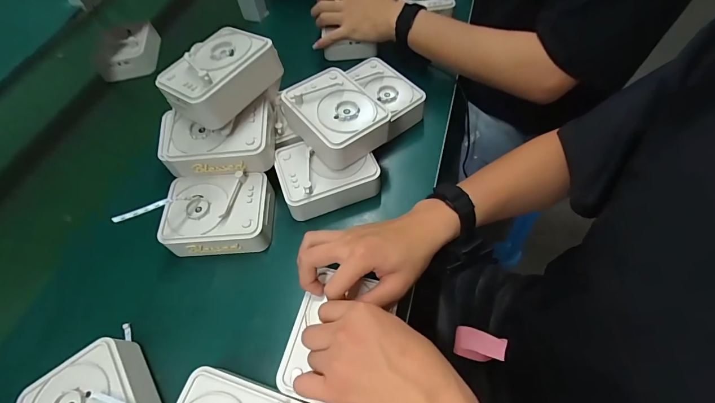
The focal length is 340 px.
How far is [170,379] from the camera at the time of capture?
0.368m

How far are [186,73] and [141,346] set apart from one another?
0.315 meters

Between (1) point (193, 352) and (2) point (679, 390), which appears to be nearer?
(2) point (679, 390)

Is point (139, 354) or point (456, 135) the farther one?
point (456, 135)

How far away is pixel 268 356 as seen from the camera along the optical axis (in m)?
0.379

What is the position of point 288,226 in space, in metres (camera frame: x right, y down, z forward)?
(-0.091, 0.032, 0.455)

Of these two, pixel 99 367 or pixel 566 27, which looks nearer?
pixel 99 367

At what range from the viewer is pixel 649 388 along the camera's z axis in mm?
197

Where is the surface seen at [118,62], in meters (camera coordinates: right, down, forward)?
(-0.435, -0.253, 0.626)

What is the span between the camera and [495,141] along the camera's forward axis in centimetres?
69.7

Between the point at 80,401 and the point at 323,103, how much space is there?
395mm

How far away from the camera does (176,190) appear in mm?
437

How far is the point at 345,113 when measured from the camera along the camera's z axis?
16.95 inches

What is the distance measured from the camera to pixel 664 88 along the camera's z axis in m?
0.266

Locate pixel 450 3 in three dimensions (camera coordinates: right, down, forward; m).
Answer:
(0.169, -0.358, 0.622)

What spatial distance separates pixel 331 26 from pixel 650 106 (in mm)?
477

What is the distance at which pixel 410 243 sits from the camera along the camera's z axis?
0.339 meters

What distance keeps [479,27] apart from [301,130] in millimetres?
285

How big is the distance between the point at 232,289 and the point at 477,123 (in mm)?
561

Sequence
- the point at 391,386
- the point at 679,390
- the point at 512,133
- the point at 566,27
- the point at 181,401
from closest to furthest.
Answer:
the point at 679,390
the point at 391,386
the point at 181,401
the point at 566,27
the point at 512,133

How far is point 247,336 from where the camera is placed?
39.5cm

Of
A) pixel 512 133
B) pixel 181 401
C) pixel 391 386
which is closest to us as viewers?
pixel 391 386

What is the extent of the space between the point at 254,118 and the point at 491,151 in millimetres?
475
